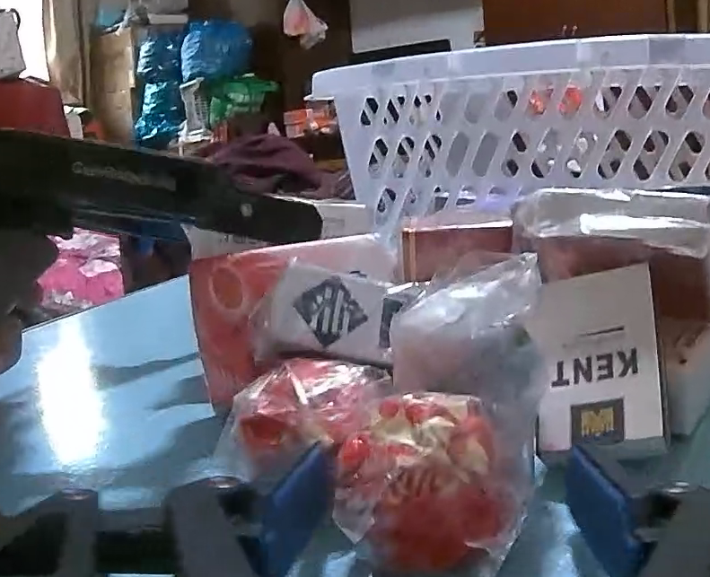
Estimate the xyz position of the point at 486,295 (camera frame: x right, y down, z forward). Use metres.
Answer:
(0.032, 0.002, 0.161)

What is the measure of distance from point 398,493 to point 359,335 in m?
0.08

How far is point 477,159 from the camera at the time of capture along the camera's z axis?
313mm

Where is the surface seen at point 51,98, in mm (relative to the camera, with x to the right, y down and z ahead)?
(-1582, -961, 3097)

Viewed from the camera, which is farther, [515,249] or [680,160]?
[680,160]

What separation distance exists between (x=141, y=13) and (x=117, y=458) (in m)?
3.84

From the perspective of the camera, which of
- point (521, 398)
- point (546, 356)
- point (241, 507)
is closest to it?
point (241, 507)

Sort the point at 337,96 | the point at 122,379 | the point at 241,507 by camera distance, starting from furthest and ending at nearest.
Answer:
1. the point at 337,96
2. the point at 122,379
3. the point at 241,507

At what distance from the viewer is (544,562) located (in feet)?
0.46

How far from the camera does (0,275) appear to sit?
21.8cm

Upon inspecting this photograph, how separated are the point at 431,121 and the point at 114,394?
196mm

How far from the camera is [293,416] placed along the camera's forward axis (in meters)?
0.16

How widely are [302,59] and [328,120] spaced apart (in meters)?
0.39

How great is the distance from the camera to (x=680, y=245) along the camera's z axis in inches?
6.90

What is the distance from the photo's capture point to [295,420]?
0.16 m

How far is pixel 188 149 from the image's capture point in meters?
3.26

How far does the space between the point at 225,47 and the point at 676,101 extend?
3.32 metres

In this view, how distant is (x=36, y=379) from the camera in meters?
0.31

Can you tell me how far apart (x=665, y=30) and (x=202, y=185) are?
2.45m

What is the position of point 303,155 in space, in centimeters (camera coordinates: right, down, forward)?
(-13.5, -33.9, 169.9)

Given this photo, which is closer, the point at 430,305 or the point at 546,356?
the point at 430,305

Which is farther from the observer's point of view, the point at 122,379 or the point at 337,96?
the point at 337,96

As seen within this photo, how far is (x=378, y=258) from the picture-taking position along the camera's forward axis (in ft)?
0.77
